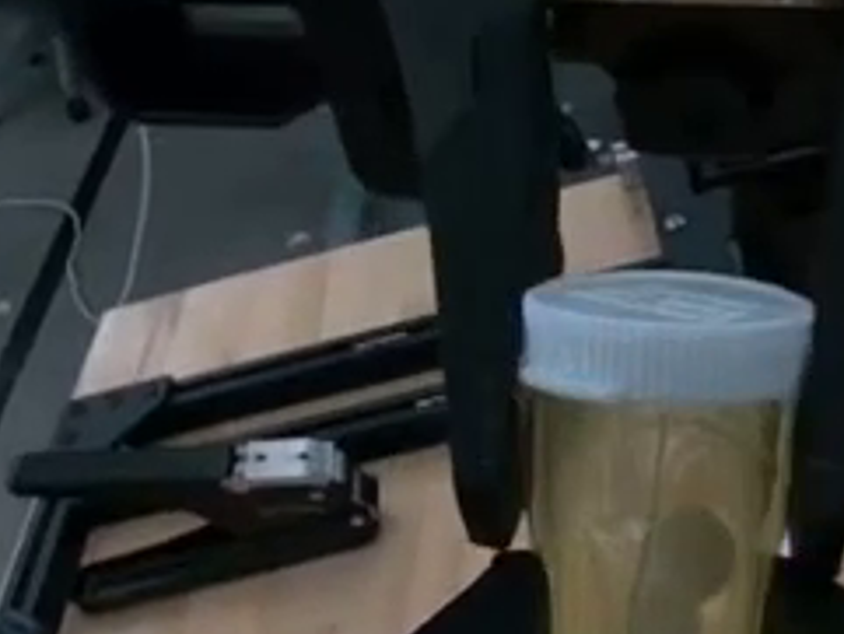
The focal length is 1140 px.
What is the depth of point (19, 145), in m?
3.06
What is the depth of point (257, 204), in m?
2.52
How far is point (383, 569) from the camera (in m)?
0.47
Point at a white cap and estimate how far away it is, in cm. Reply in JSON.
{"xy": [635, 331], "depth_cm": 10.0}
